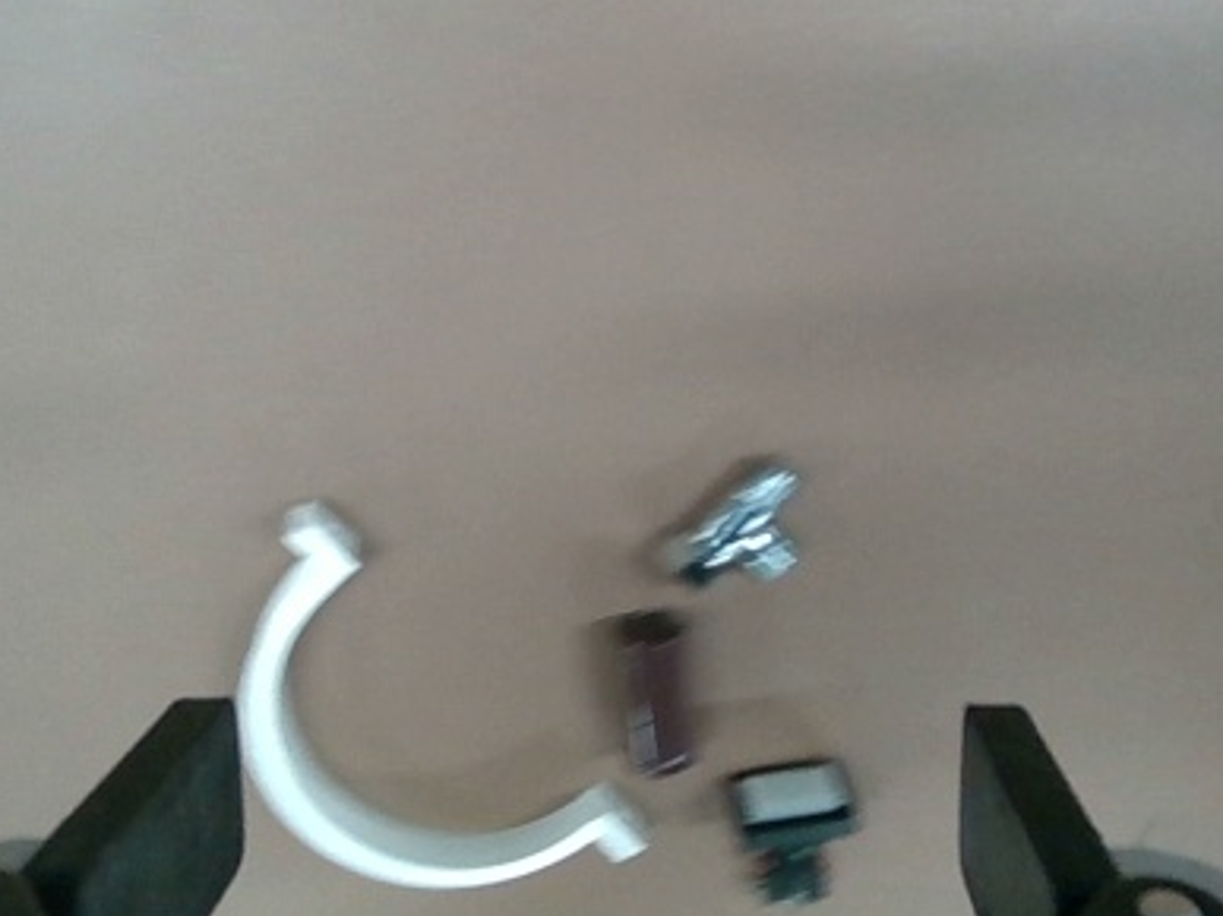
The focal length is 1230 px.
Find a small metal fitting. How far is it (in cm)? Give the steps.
Position in the image: (734, 532)
Opposite edges: (695, 583), (798, 485)
Span in the image = √((798 − 695)² + (583 − 485)²) = 142 px
True span ≈ 5.8 cm
Depth = focal length × true span ÷ span in the image = 1230 × 5.8 ÷ 142 = 50.2 cm
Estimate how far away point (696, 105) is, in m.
0.464
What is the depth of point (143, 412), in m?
0.460
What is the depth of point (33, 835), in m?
0.491
